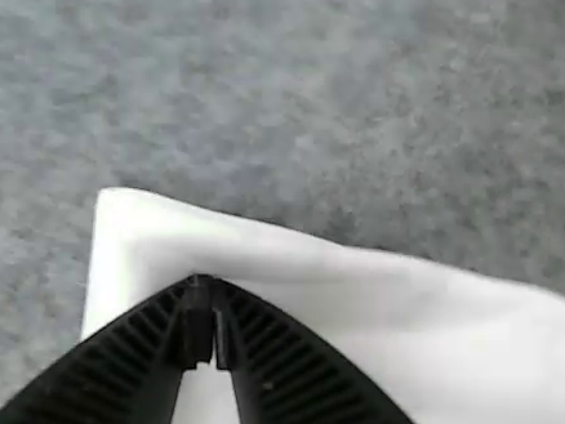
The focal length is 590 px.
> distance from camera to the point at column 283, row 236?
0.118 meters
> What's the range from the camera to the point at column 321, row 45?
0.106 meters
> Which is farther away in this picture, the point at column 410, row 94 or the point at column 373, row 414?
The point at column 410, row 94
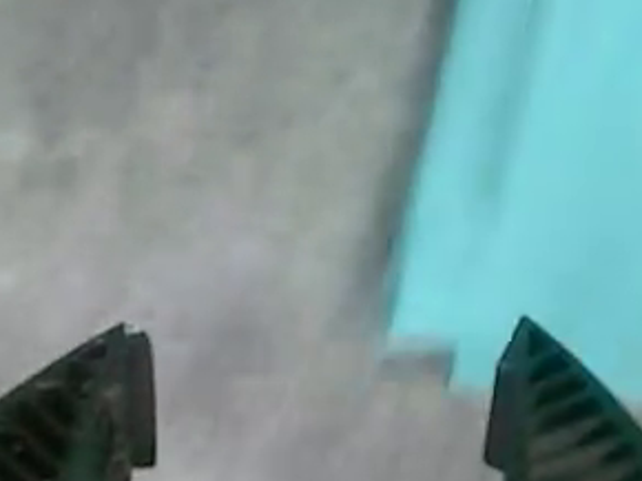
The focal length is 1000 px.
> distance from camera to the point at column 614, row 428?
0.111 meters
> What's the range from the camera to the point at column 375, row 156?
0.172 meters
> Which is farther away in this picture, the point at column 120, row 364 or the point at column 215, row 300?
The point at column 215, row 300
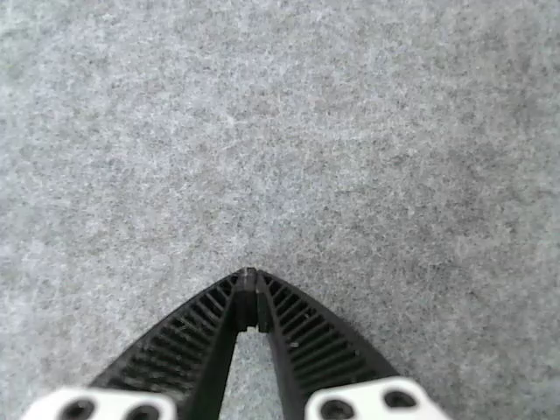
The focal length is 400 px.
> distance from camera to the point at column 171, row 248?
0.139 meters
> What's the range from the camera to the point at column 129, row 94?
0.147 meters
